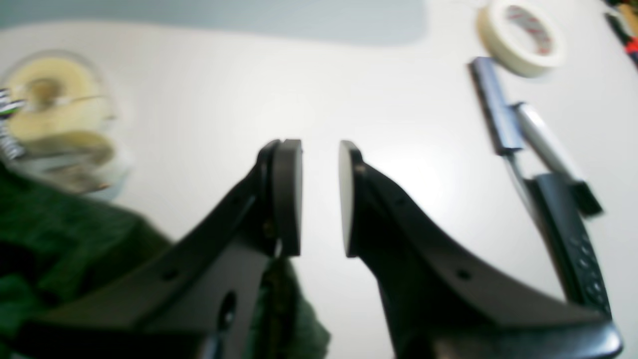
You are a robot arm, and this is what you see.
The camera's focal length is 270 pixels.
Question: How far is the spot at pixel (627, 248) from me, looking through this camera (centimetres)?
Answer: 29.4

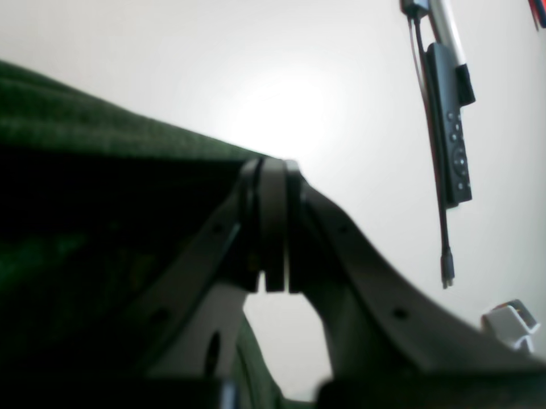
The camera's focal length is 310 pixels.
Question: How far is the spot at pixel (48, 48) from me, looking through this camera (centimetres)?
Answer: 11.4

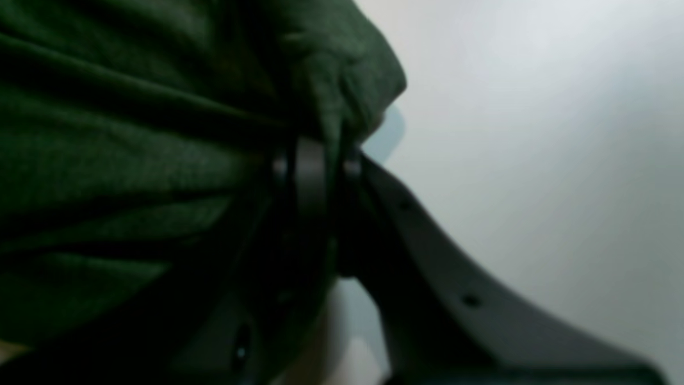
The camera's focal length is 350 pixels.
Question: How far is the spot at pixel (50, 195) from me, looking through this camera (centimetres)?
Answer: 10.8

